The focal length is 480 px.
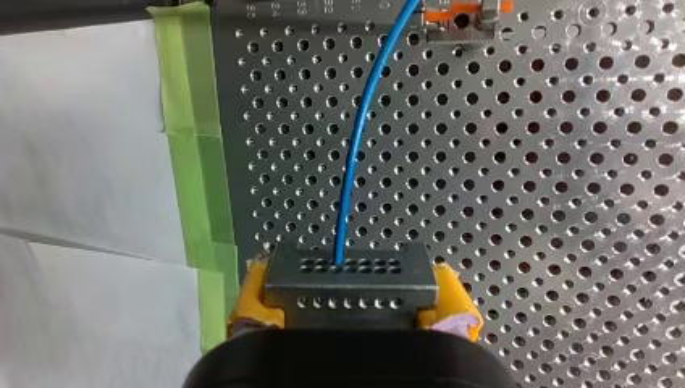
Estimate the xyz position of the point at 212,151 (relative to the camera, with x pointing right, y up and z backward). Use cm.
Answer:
(-10.8, 4.6, -39.9)

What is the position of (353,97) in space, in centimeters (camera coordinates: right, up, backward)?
(0.6, 8.0, -35.5)

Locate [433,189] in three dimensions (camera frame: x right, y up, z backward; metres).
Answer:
(0.066, 0.013, -0.357)

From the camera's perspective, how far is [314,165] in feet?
1.24

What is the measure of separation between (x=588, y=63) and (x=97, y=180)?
0.41 m

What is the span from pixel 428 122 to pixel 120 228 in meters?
0.30

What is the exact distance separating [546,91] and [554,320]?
0.548ft

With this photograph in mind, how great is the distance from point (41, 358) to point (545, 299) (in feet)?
1.78

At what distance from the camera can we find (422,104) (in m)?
0.34

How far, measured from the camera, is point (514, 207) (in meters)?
0.34

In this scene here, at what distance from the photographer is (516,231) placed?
13.71 inches

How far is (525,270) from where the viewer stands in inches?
14.04

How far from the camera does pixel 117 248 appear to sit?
1.510 feet

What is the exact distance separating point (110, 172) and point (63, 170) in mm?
55

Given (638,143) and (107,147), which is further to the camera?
(107,147)

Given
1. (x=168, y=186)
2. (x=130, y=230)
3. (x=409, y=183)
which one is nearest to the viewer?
(x=409, y=183)

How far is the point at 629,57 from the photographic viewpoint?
29.9 cm

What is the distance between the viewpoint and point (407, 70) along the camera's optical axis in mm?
339

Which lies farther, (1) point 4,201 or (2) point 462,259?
(1) point 4,201

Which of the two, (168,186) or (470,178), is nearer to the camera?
(470,178)

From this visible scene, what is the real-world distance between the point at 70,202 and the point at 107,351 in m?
0.16

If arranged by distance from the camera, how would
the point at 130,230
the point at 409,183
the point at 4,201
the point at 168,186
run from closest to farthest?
the point at 409,183
the point at 168,186
the point at 130,230
the point at 4,201

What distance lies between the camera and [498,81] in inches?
12.74
